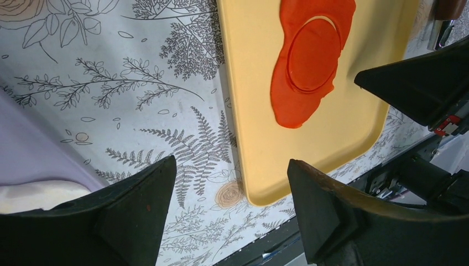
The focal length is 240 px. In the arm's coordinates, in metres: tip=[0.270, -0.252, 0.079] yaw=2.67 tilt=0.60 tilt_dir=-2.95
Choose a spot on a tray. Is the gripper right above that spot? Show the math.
Tray: pixel (339, 133)
Going straight down, the gripper lands at: (194, 122)
Offset right in the image ≈ 0.191 m
Offset up in the image ≈ -0.058 m
Image right, in the arm's axes = (cos(yaw), sin(yaw)) = (cos(2.67), sin(2.67)) = (-0.891, 0.454)
Image up, in the arm's axes = (-sin(yaw), cos(yaw)) = (-0.454, -0.891)
Move = offset right × image right + offset up × image up = 0.191 × (-0.891, 0.454) + (-0.058) × (-0.454, -0.891) = (-0.144, 0.138) m
Goal = tip + move = (0.270, -0.252) + (-0.144, 0.138) = (0.126, -0.114) m
Length of the move = √((-0.144)² + 0.138²) = 0.199 m
Lined up (within 0.02 m)? 0.199 ≥ 0.02, so no
